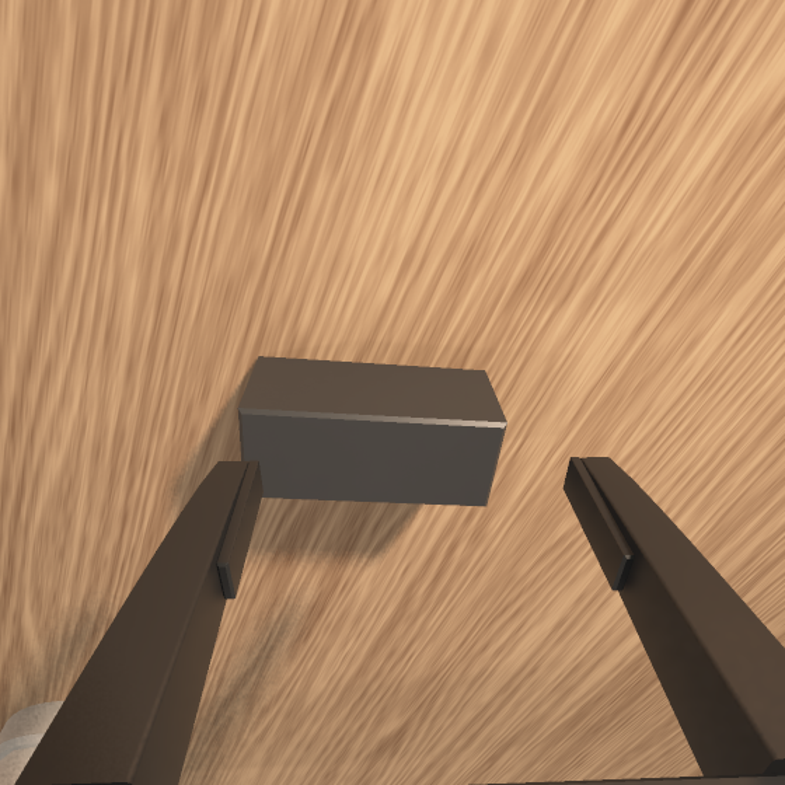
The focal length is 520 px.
**In the left-right direction, how far is the block at (372, 432) from the fingers?**
Left: 1.0 cm

**In the left-right direction, how far is the point at (698, 149) from the fingers?**
Right: 9.3 cm

**In the left-right direction, how far is the point at (246, 304) from the fingers?**
Left: 5.3 cm

**In the left-right direction, how far is the point at (170, 51) from the fingers?**
Left: 6.3 cm

